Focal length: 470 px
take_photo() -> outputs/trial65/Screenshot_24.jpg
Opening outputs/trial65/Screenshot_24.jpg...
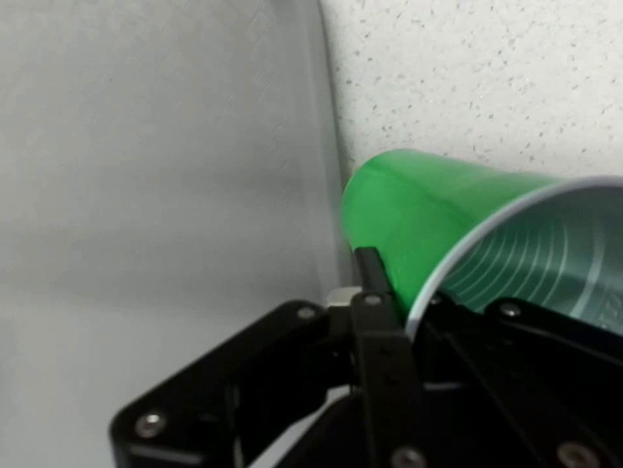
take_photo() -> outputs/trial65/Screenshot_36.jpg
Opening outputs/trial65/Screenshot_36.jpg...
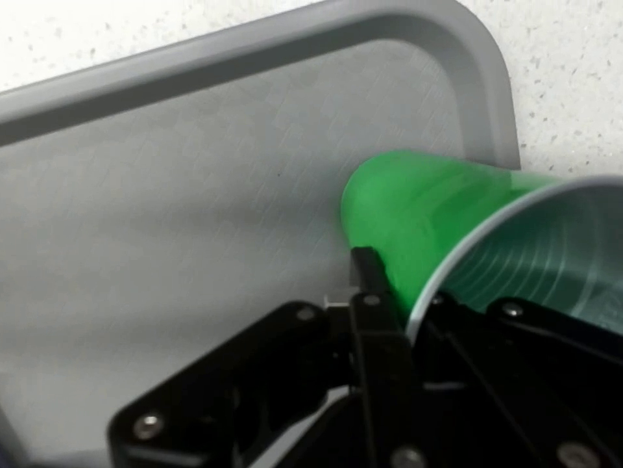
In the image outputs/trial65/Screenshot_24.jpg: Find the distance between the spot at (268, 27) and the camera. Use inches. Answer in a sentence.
The scene depth at the spot at (268, 27) is 9.5 inches.
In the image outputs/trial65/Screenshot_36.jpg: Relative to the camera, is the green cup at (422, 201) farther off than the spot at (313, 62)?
No.
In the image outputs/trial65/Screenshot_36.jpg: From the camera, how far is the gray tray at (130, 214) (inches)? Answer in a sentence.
Judging by eye, the gray tray at (130, 214) is 8.8 inches from the camera.
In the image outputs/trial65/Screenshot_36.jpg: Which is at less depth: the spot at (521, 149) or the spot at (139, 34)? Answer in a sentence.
The nearer to the camera, of the spot at (521, 149) and the spot at (139, 34), is the spot at (139, 34).
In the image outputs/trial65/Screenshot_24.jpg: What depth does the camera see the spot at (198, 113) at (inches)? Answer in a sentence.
From the lens, the spot at (198, 113) is about 10.0 inches away.
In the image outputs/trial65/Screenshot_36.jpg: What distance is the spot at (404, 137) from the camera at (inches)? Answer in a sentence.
Looking through the camera, the spot at (404, 137) is about 9.2 inches away.
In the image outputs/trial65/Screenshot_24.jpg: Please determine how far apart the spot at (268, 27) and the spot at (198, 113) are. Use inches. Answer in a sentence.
From the spot at (268, 27) to the spot at (198, 113) it is 2.3 inches.
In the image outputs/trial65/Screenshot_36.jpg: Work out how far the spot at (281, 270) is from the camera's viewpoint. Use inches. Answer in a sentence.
The spot at (281, 270) lies at roughly 9.6 inches from the camera.
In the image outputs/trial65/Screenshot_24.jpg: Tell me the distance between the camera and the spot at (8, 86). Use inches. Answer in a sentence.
Judging by eye, the spot at (8, 86) is 9.3 inches from the camera.
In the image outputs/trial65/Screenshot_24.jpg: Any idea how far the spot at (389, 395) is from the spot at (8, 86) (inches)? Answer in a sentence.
A string stretched from the spot at (389, 395) to the spot at (8, 86) would measure 9.9 inches.
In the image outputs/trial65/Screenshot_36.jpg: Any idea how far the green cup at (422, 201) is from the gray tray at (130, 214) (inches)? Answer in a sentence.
The 3D distance between the green cup at (422, 201) and the gray tray at (130, 214) comes to 5.6 inches.
